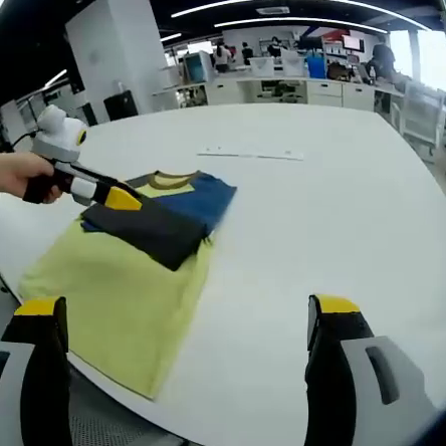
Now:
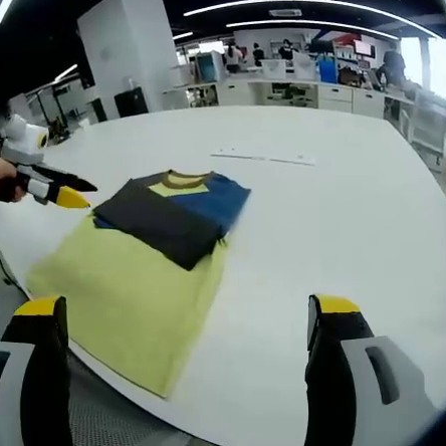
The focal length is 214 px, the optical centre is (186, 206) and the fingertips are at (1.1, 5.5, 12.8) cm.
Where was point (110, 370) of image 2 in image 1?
[98, 371]
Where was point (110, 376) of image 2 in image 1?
[98, 377]
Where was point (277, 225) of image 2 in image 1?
[264, 222]
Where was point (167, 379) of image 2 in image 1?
[154, 380]
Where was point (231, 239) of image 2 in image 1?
[216, 238]
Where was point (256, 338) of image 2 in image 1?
[245, 337]
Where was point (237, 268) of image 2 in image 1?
[223, 267]
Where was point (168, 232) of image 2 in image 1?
[155, 233]
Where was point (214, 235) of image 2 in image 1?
[199, 234]
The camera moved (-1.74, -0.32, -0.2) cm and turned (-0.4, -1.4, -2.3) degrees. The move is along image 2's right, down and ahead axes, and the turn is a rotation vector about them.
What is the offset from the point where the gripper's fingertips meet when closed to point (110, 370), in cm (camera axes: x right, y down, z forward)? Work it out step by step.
Match in image 1: (98, 371)
Lens distortion: too large to triangulate
Estimated depth ≈ 20.0 cm
Right of the camera ≈ -9.6 cm
Down from the camera ≈ 20.9 cm
Offset = (right, down, depth) - fingertips = (-9.6, 20.9, 20.0) - (1.1, 5.5, 12.8) = (-10.7, 15.4, 7.2) cm
Between the fingers? no
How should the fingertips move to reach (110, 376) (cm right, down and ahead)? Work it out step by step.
Match in image 1: (98, 377)
Lens distortion: too large to triangulate
Estimated depth ≈ 19.3 cm
Right of the camera ≈ -9.5 cm
Down from the camera ≈ 21.4 cm
Offset = (right, down, depth) - fingertips = (-9.5, 21.4, 19.3) - (1.1, 5.5, 12.8) = (-10.6, 15.9, 6.5) cm
Between the fingers? no
